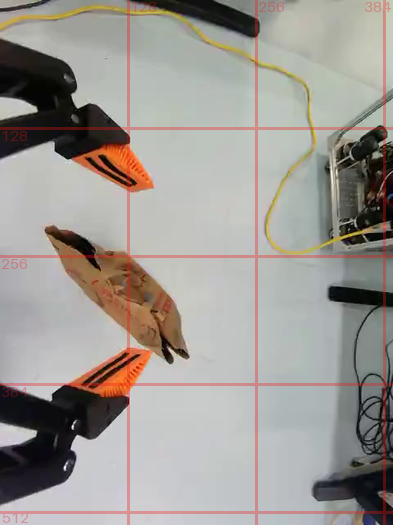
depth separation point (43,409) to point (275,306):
29.0 inches
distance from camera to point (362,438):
34.8 inches
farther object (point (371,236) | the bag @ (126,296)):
Point (371,236)
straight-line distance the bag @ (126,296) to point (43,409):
13.2 inches
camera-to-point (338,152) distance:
32.4 inches
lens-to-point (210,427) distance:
29.5 inches
